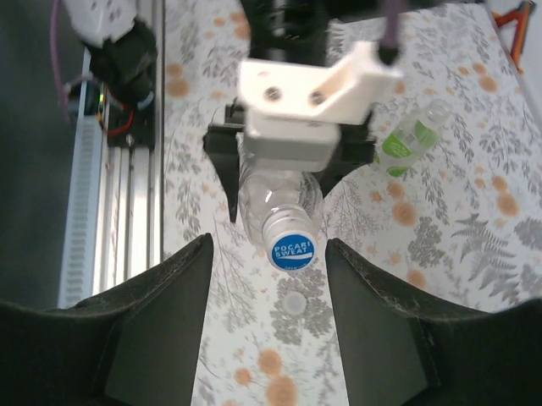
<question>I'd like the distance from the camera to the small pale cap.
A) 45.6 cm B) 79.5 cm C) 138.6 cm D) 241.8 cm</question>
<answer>A) 45.6 cm</answer>
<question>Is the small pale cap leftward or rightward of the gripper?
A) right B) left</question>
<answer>A) right</answer>
